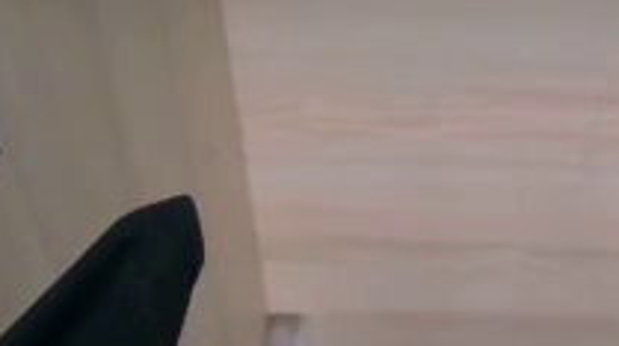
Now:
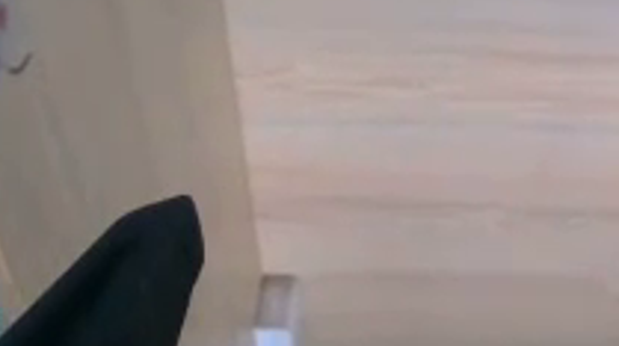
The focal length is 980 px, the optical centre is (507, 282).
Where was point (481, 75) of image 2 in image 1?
[498, 115]
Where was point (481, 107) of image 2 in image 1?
[498, 148]
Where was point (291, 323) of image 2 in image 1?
out of view
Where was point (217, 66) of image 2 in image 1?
[220, 110]
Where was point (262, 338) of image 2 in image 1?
out of view
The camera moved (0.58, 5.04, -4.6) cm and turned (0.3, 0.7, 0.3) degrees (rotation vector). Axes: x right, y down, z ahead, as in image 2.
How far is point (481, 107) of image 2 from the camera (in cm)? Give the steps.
Match in image 1: (498, 148)
Lens distortion: small
Corrected for the turn = (498, 148) rotated by (-0.3, -0.7, -0.3) degrees = (485, 153)
Disparity in y = 153 - 107 = 46 px
Pixels from centre = 153 - 282 = -129 px
Depth = (focal length * move down - pixels from centre * move ahead) / disparity = (980 * 5.04 - (-129) * (-4.6)) / 46 = (4939.2 - 593.4) / 46 = 4345.8 / 46 = 94.5 cm
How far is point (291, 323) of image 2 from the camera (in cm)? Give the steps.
Match in image 1: out of view, so can't triangulate
Depth: about 106.4 cm
